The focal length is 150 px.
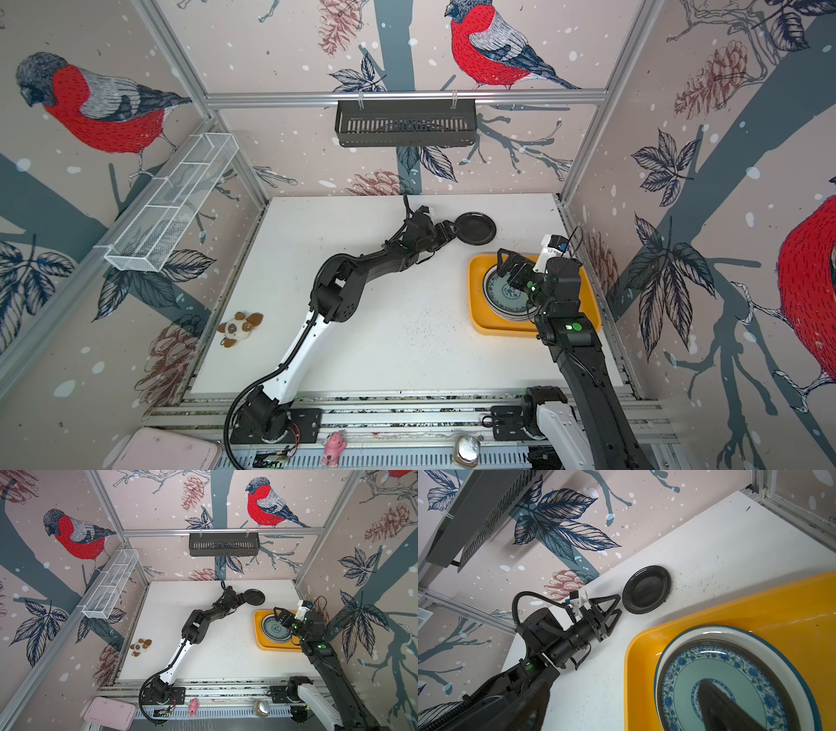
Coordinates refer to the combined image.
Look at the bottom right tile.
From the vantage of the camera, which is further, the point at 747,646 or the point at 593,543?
the point at 593,543

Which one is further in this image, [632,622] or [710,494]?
[710,494]

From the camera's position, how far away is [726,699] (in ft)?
0.251

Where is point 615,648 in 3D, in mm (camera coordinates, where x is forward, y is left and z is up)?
(403, 29, -119)

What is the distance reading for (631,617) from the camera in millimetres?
424

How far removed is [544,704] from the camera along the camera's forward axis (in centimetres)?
8.9

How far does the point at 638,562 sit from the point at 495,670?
849 mm

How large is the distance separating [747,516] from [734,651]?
0.345 m

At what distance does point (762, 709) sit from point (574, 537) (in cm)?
58.6

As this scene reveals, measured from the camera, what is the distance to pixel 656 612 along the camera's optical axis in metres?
0.388

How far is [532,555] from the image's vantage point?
564mm

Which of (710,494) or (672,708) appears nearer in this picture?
(672,708)

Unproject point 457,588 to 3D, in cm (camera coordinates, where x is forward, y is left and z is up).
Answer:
(63.8, 73.6, 4.7)

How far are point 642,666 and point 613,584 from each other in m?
0.310

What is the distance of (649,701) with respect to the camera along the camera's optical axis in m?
0.284

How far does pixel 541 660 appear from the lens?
31.4cm

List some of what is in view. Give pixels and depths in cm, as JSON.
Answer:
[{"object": "black plate", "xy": [647, 589], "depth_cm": 43.8}, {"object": "yellow plastic bin", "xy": [642, 678], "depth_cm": 29.8}]

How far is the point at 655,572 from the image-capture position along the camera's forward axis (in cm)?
43.9
